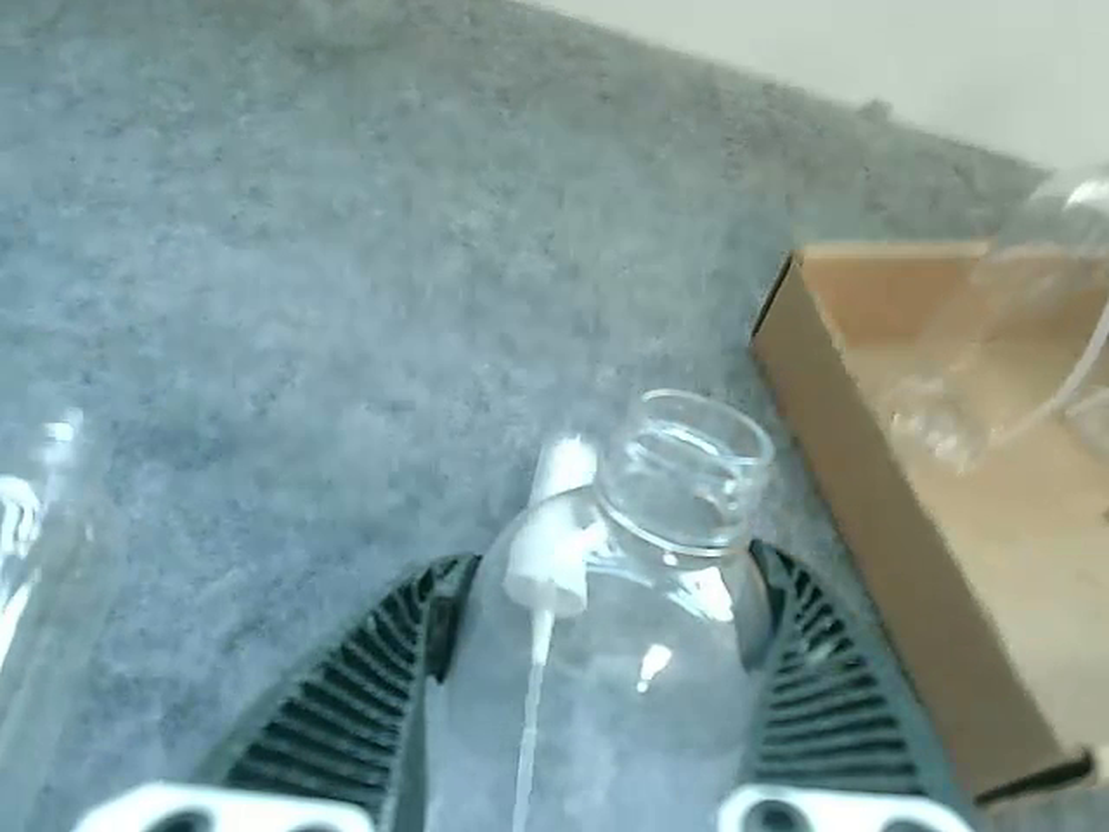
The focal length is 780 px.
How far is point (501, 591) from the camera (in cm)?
10.7
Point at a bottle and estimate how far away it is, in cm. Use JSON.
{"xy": [614, 633], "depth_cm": 10.0}
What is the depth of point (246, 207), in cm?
26.8
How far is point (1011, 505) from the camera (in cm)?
23.3
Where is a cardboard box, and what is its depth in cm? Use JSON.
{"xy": [1014, 564], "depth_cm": 22.0}
